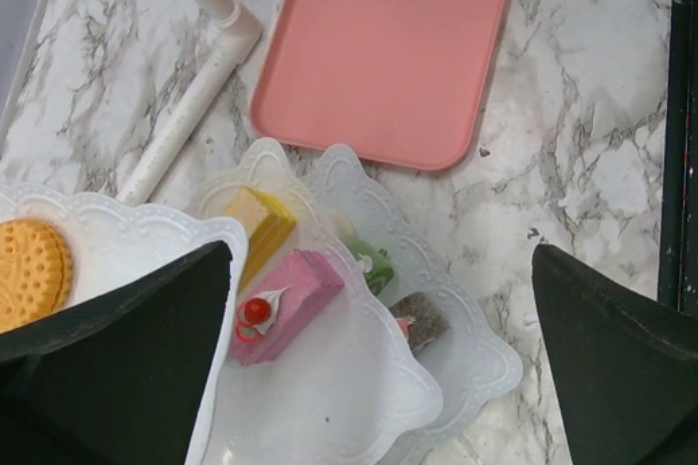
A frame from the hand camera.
Prompt: The orange biscuit at (20, 270), left or right of the fingertips, and how much? I need it in centimetres. No need to be exact.
Response: left: 15

Prompt: Is the gap between the fingertips and the pink rectangular tray at (382, 49) smaller than 70 centimetres? Answer yes or no.
Response: yes

Prompt: What depth does the camera see the orange biscuit at (20, 270) at? I need it in centimetres. No need to be exact. Leave out the unit.
Response: 21

